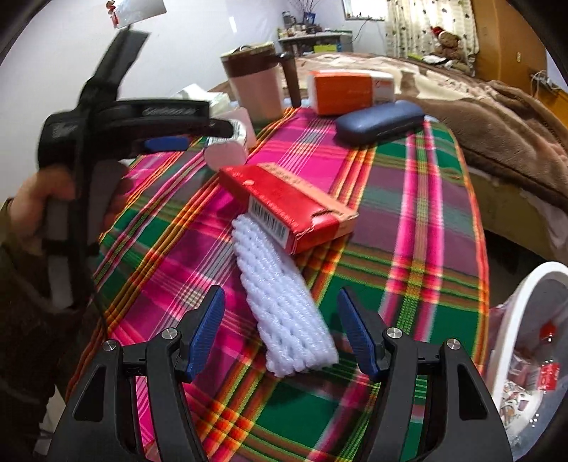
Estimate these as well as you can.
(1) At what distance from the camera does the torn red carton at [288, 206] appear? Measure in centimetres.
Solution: Roughly 13.8cm.
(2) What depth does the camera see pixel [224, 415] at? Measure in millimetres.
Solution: Depth: 95mm.
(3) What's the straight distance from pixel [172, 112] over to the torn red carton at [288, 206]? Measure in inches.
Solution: Just about 4.0in.
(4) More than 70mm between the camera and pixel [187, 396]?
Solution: yes
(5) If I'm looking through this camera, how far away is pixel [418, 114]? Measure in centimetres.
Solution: Estimated at 22.5cm.
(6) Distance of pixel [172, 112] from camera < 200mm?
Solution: yes
